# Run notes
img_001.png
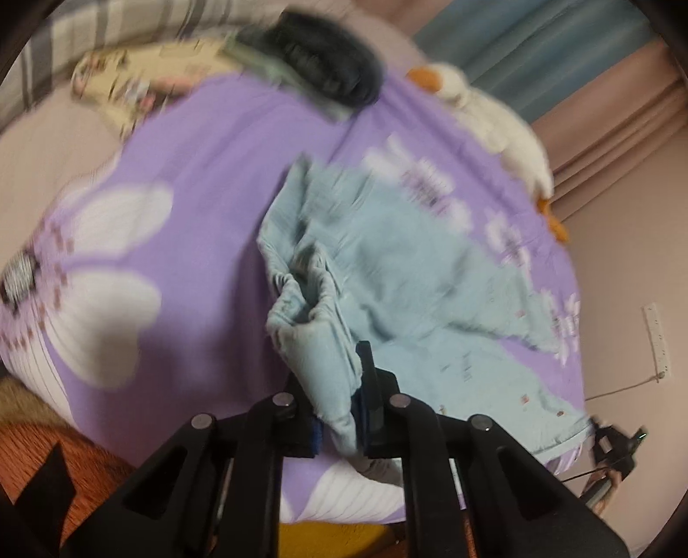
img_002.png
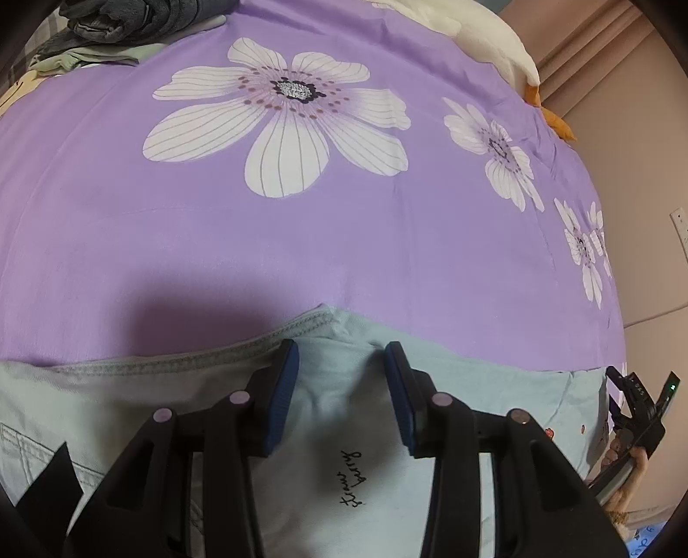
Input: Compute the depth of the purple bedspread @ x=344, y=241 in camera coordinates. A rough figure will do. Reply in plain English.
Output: From the viewpoint of this photo, the purple bedspread @ x=344, y=241 is 151 millimetres away.
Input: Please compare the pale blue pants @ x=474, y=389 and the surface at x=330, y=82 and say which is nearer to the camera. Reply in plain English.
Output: Out of the pale blue pants @ x=474, y=389 and the surface at x=330, y=82, closest to the camera is the pale blue pants @ x=474, y=389.
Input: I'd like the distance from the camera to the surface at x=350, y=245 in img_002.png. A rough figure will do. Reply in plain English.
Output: The distance from the camera to the surface at x=350, y=245 in img_002.png is 152 millimetres.
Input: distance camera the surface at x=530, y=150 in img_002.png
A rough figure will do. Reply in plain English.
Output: The surface at x=530, y=150 in img_002.png has a depth from the camera of 427 millimetres.
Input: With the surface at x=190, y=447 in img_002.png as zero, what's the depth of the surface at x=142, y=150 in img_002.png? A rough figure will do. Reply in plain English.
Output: Seen from the camera, the surface at x=142, y=150 in img_002.png lies further off than the surface at x=190, y=447 in img_002.png by about 57 millimetres.
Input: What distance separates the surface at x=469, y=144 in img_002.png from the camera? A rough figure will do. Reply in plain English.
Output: In camera coordinates, the surface at x=469, y=144 in img_002.png has a depth of 292 millimetres.
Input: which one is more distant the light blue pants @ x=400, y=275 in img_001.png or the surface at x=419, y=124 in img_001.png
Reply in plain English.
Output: Between the light blue pants @ x=400, y=275 in img_001.png and the surface at x=419, y=124 in img_001.png, the object deeper in the scene is the surface at x=419, y=124 in img_001.png.
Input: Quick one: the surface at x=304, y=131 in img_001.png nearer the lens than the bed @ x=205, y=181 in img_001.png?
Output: no
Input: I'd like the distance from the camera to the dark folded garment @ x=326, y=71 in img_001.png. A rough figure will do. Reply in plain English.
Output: Along the camera's viewing axis, the dark folded garment @ x=326, y=71 in img_001.png is 286 millimetres out.
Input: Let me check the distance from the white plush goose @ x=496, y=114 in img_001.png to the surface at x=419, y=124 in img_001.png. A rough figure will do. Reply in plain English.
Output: Taking depth into account, the white plush goose @ x=496, y=114 in img_001.png and the surface at x=419, y=124 in img_001.png are 422 millimetres apart.
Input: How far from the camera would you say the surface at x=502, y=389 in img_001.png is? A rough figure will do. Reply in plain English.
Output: Seen from the camera, the surface at x=502, y=389 in img_001.png lies at a depth of 296 millimetres.
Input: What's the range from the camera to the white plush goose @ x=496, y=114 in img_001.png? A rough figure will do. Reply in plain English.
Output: By my estimate, the white plush goose @ x=496, y=114 in img_001.png is 654 millimetres from the camera.
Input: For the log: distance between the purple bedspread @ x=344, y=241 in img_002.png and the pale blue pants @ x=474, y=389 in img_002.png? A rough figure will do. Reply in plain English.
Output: Taking depth into account, the purple bedspread @ x=344, y=241 in img_002.png and the pale blue pants @ x=474, y=389 in img_002.png are 126 millimetres apart.
